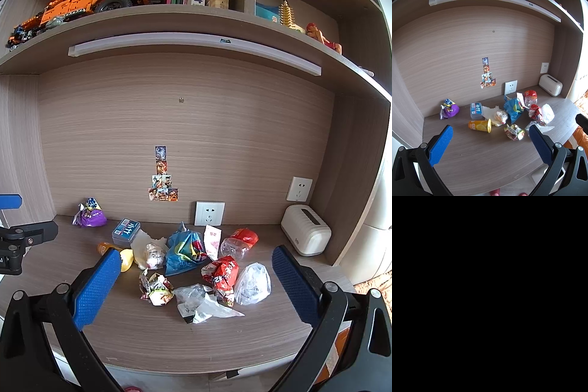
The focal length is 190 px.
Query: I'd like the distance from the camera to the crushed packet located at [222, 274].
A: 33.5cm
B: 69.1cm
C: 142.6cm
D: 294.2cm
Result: A
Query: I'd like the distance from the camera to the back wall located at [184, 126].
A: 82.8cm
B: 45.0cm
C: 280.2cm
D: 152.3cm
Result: B
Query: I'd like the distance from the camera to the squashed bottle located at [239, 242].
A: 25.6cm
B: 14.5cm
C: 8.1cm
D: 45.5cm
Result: D
